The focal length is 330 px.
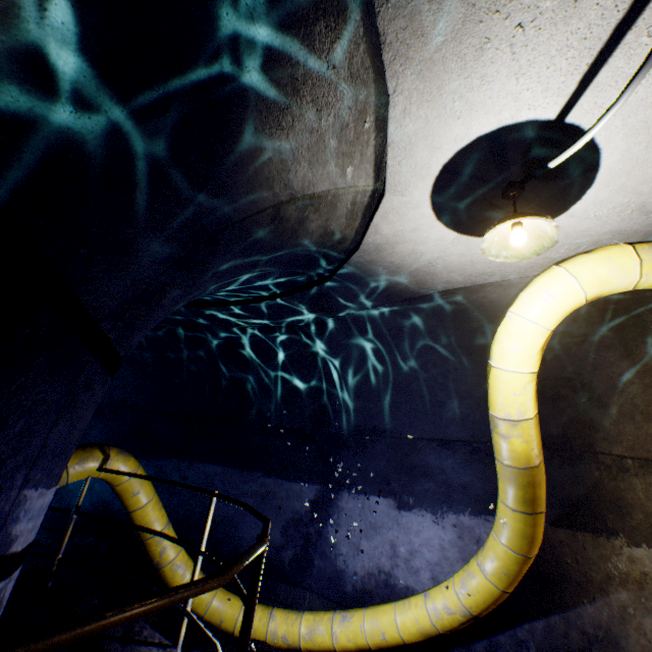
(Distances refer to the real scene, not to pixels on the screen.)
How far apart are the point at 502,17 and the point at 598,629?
18.2 ft

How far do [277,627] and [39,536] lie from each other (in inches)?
213

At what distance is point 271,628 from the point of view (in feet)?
14.7

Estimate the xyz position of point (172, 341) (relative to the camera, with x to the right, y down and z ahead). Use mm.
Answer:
(-3270, 337, 6953)

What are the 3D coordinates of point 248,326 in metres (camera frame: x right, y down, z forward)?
(-1.41, 0.01, 5.91)

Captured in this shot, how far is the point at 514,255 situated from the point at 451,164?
0.82 m

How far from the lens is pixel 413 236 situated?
3.13m

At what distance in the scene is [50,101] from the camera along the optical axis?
156cm

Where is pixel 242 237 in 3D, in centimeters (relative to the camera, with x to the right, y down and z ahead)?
(-71, -75, 277)

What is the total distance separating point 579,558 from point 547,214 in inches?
155

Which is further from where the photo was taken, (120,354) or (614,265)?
(614,265)

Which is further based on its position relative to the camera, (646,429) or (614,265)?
(646,429)

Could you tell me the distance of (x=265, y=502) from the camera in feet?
20.8

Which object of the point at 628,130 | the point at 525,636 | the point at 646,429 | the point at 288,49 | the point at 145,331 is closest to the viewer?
the point at 288,49

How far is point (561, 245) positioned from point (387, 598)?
16.9 ft

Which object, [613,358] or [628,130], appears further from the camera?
[613,358]

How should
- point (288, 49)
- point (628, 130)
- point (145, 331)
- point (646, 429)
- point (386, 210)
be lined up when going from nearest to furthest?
point (288, 49), point (628, 130), point (145, 331), point (386, 210), point (646, 429)

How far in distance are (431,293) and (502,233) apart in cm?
180

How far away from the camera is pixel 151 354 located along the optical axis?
23.7 feet

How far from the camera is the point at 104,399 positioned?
7488 millimetres

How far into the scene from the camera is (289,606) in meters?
5.27

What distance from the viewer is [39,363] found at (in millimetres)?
1790

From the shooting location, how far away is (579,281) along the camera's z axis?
9.09ft
